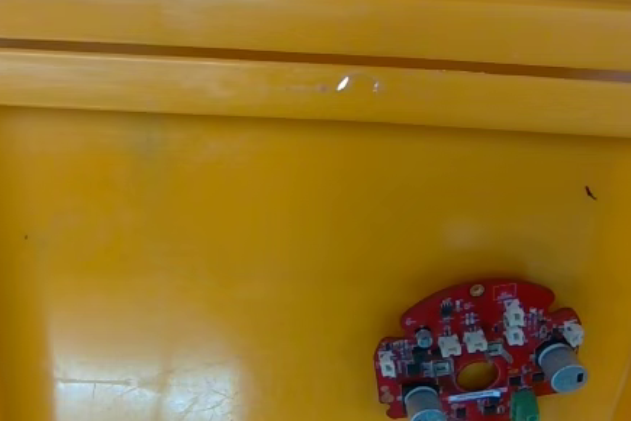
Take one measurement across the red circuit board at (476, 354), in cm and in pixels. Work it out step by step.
Actual span ≈ 9.0 cm
Edges: (376, 375), (581, 334)
Span in pixels = √((581 − 376)² + (375 − 334)²) = 209 px
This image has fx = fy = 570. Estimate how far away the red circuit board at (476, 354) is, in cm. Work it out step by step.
Distance = focal length × actual span ÷ span in pixels = 570 × 9.0 ÷ 209 = 24.5 cm
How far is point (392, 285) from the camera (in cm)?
25.0
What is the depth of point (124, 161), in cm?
22.6
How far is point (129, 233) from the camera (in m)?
0.239
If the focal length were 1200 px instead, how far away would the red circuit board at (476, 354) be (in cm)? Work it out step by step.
Distance = focal length × actual span ÷ span in pixels = 1200 × 9.0 ÷ 209 = 51.7 cm
